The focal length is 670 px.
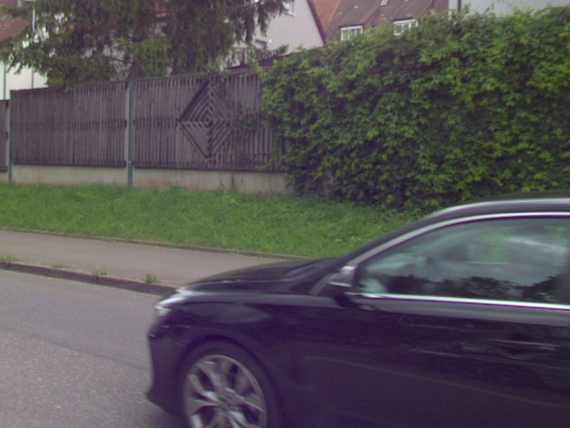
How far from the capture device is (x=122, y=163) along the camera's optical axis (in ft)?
51.3

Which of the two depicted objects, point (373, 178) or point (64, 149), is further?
point (64, 149)

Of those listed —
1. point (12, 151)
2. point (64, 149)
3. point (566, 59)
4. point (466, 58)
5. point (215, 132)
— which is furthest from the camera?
point (12, 151)

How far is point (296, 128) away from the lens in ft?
41.4

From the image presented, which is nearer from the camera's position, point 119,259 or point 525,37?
point 525,37

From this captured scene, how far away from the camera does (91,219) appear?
13605mm

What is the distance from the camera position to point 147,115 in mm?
15035

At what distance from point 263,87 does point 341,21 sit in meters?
46.2

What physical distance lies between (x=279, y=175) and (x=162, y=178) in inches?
125

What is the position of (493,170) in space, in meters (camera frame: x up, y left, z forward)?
(0.65, -3.03, 10.45)

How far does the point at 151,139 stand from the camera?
15.0 meters

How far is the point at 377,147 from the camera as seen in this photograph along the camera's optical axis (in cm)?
1151

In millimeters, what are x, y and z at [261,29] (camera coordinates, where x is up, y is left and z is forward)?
(5045, 685, 18554)

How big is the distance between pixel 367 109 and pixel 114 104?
6.99m

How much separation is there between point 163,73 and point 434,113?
27.0ft

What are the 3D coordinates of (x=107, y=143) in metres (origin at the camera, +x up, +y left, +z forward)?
(1.64, 4.34, 15.79)

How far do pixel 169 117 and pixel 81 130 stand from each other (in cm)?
294

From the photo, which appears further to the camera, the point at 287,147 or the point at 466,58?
the point at 287,147

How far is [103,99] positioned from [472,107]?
915 centimetres

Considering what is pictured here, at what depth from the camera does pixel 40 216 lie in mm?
14255

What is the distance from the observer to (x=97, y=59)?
17333mm

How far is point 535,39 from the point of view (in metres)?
9.75

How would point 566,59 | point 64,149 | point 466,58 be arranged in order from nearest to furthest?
1. point 566,59
2. point 466,58
3. point 64,149
